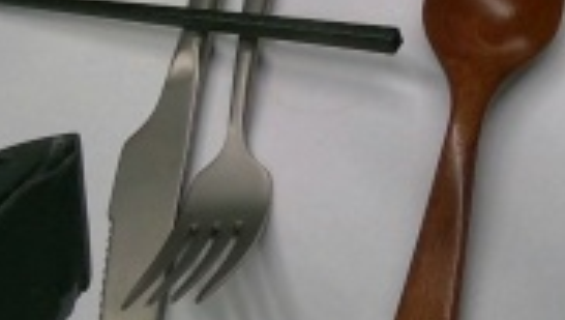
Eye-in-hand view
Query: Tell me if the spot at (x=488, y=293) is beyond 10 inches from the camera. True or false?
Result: false
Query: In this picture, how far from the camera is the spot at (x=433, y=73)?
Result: 7.6 inches
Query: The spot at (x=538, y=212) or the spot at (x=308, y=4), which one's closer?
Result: the spot at (x=538, y=212)
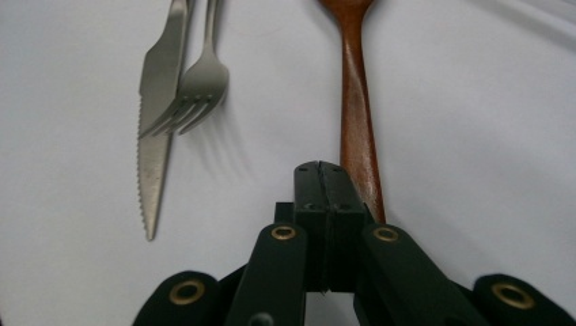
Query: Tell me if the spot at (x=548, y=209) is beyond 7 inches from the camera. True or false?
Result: false
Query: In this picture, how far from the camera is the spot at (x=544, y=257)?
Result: 3.6 inches
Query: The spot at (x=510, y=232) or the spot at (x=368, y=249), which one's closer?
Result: the spot at (x=368, y=249)
